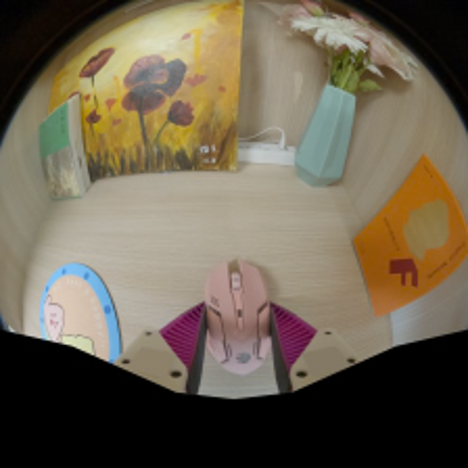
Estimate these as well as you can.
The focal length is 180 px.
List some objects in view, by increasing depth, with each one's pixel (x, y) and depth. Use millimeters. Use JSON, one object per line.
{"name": "round blue coaster", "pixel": [88, 285], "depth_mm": 187}
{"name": "teal vase", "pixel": [320, 157], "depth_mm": 256}
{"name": "white power strip", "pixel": [247, 151], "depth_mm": 336}

